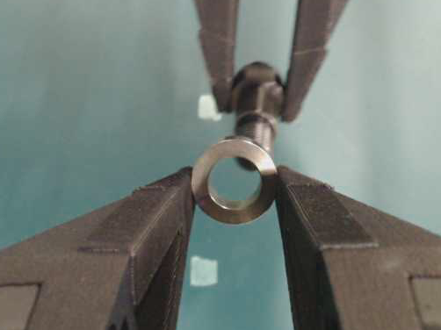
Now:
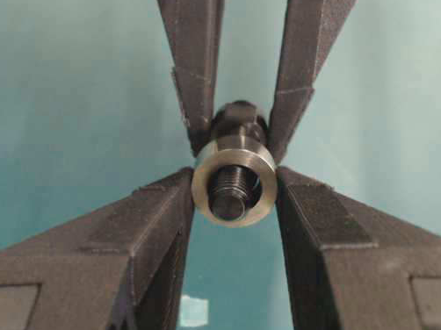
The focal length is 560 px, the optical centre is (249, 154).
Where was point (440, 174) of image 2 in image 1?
[440, 146]
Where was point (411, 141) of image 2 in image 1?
[412, 116]
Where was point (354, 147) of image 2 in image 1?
[357, 120]
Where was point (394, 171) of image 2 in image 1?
[395, 143]
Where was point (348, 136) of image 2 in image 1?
[351, 110]
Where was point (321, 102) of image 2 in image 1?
[325, 77]
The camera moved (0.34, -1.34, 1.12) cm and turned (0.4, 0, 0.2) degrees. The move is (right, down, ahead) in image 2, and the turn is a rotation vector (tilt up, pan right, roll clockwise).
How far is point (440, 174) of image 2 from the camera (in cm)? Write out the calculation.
Match in image 1: (440, 146)
Lens distortion: small
Without the rotation = (440, 146) rotated by (-0.4, 0, -0.2) degrees = (440, 149)
Disparity in y = 149 - 174 = -25 px
Pixels from centre = 149 - 154 = -5 px
Depth = (focal length × move down - pixels from centre × move ahead) / disparity = (560 × (-1.34) - (-5) × 1.12) / (-25) = (-750.4 - (-5.6)) / (-25) = -744.8 / (-25) = 29.8 cm
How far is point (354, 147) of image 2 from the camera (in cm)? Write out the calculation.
Match in image 1: (357, 120)
Lens distortion: small
Without the rotation = (357, 120) rotated by (-0.4, 0, -0.2) degrees = (357, 124)
Disparity in y = 124 - 147 = -23 px
Pixels from centre = 124 - 154 = -30 px
Depth = (focal length × move down - pixels from centre × move ahead) / disparity = (560 × (-1.34) - (-30) × 1.12) / (-23) = (-750.4 - (-33.6)) / (-23) = -716.8 / (-23) = 31.2 cm
